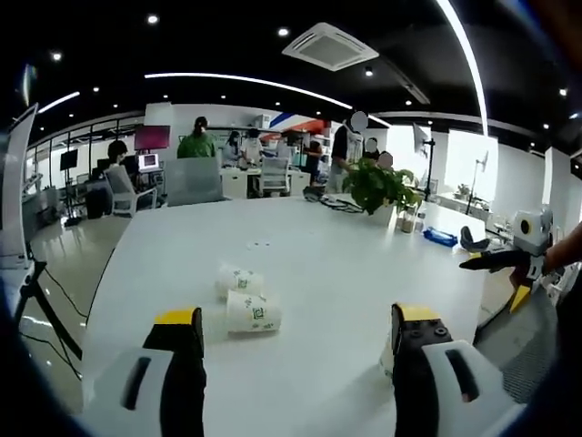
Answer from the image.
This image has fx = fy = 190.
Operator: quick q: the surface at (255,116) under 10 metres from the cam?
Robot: Yes.
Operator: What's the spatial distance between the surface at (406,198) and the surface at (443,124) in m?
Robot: 5.75 metres.
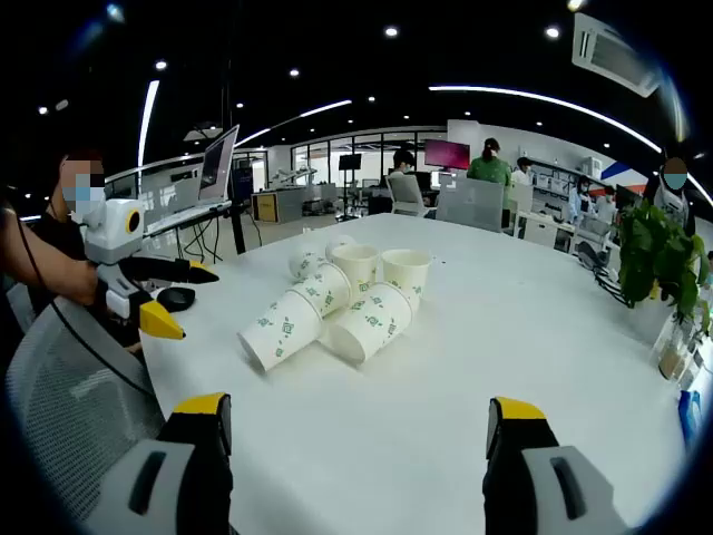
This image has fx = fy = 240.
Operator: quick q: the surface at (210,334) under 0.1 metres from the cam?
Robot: No.
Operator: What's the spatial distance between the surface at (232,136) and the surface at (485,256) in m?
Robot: 0.84 metres.
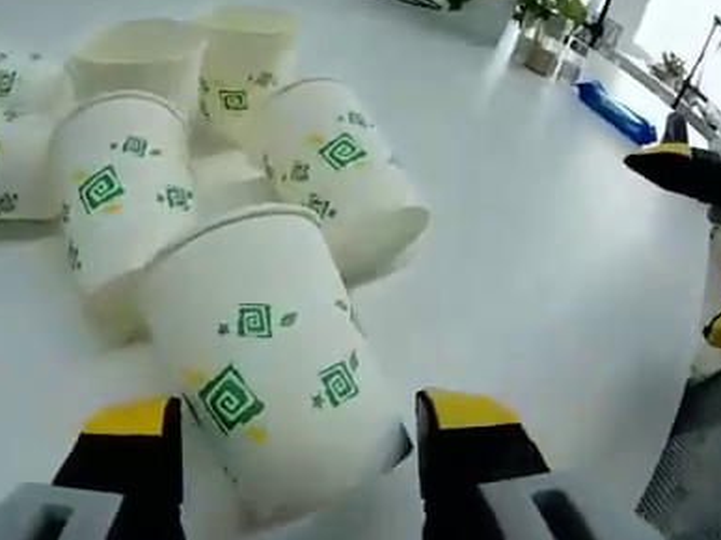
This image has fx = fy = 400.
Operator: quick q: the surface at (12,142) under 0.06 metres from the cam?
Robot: No.
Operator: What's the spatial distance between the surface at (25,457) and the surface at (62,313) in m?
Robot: 0.07 metres.
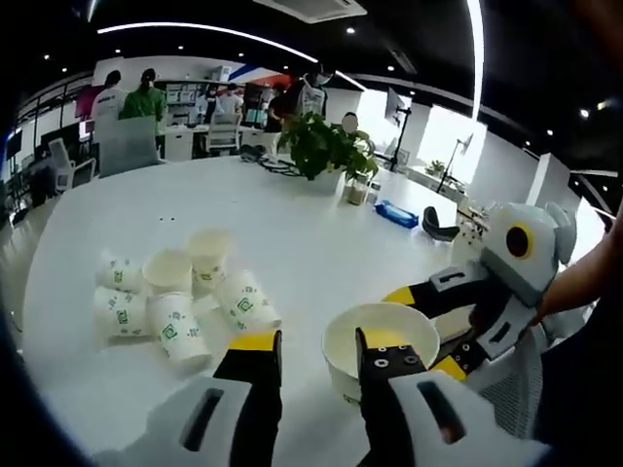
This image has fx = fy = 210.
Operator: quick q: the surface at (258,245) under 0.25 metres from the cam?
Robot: No.
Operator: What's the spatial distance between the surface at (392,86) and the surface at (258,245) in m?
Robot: 6.12 metres.
